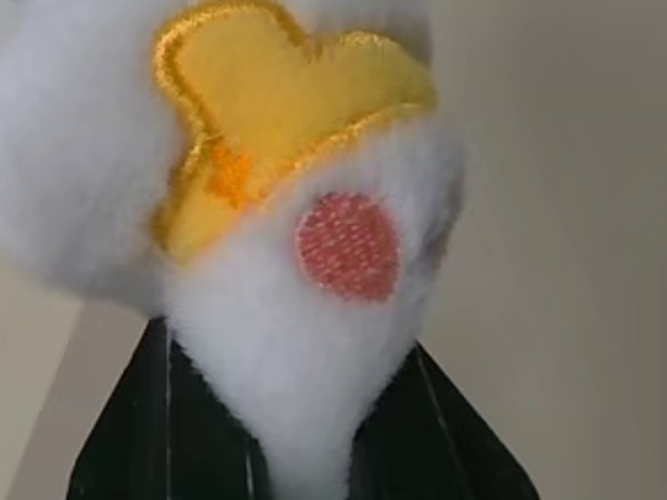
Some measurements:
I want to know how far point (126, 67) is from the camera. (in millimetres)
73

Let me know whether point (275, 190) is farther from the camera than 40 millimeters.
Yep.

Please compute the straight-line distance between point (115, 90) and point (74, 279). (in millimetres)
17

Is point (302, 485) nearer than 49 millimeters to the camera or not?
Nope.

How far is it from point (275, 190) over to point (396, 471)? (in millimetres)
22

